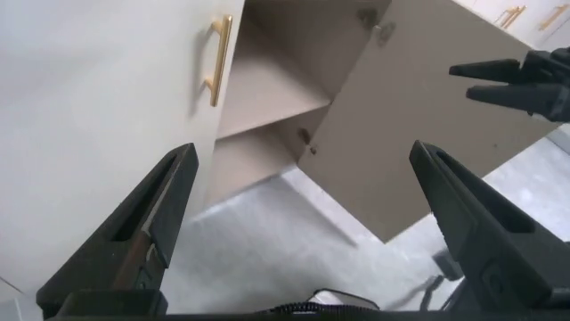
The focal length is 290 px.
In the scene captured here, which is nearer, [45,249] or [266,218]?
[45,249]

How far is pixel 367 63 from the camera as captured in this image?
0.702 metres

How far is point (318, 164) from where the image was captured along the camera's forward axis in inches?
37.43

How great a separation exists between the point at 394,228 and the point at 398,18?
568mm

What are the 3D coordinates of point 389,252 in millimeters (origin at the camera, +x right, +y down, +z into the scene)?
(391, 331, 1074)

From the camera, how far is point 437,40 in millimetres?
582

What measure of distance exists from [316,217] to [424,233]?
0.496 meters

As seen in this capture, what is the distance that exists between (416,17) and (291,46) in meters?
0.349

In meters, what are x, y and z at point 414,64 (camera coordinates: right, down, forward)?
(0.282, -0.213, 0.626)

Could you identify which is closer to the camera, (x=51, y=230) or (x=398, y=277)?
(x=51, y=230)

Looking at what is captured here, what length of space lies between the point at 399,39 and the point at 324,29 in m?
0.205

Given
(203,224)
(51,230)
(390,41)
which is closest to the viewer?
(51,230)

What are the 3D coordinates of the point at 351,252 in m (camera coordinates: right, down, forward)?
(0.234, 0.311, 1.012)

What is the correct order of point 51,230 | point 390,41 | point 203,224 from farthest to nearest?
point 203,224
point 390,41
point 51,230

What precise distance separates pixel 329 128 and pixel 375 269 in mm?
526

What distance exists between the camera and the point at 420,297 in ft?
3.341

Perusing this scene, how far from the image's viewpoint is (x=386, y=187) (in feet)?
2.677

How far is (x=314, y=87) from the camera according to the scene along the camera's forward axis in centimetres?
82.1

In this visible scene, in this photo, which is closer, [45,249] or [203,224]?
[45,249]

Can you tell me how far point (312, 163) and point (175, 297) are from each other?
1.833 feet

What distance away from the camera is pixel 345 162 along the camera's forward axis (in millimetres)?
883

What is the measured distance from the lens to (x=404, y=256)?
109.2 cm

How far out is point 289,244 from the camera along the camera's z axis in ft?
3.107
